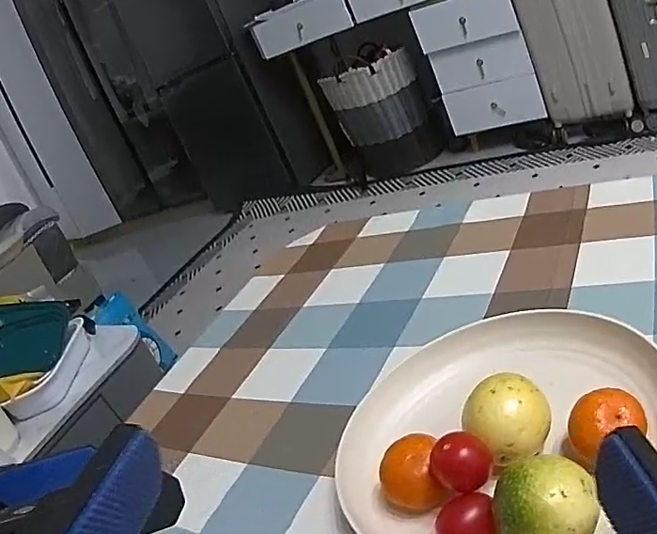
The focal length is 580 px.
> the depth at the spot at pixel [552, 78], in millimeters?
approximately 1689 mm
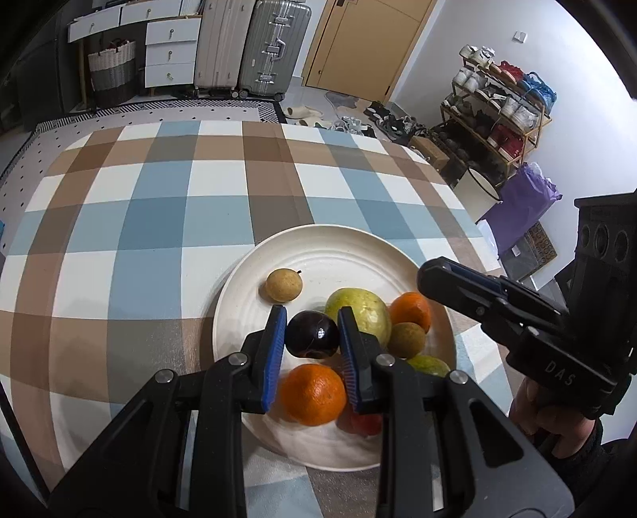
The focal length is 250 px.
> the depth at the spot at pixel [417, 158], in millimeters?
approximately 453 mm
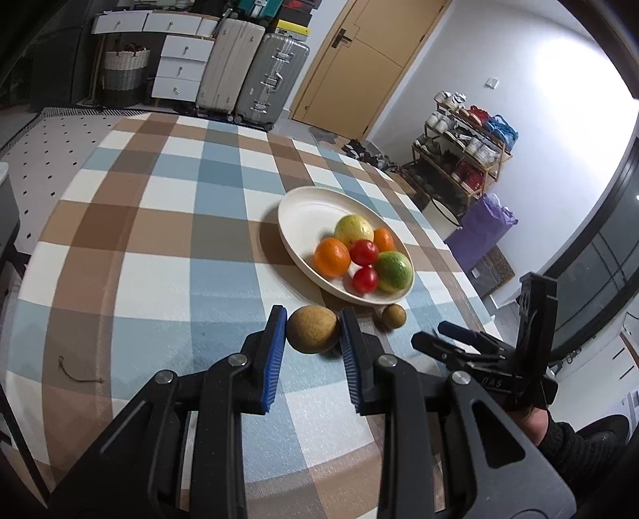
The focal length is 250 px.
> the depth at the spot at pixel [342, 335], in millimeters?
approximately 112 mm
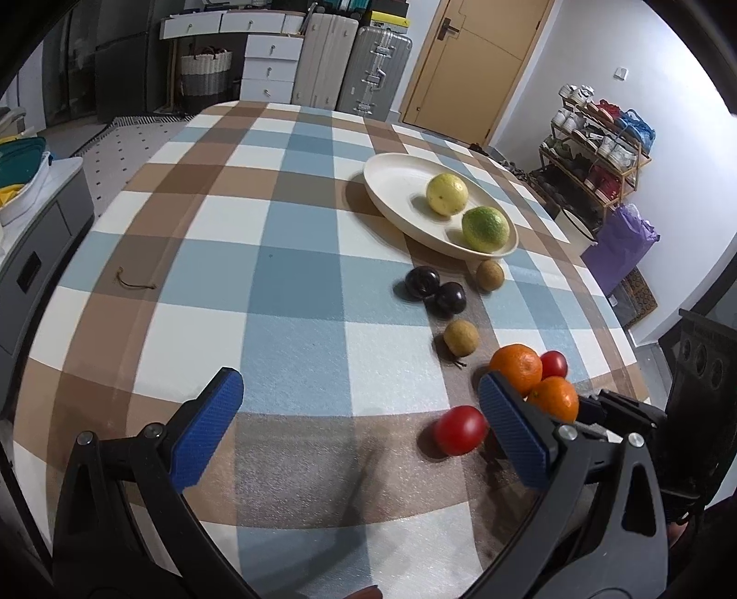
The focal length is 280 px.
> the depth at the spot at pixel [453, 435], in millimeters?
approximately 132 mm
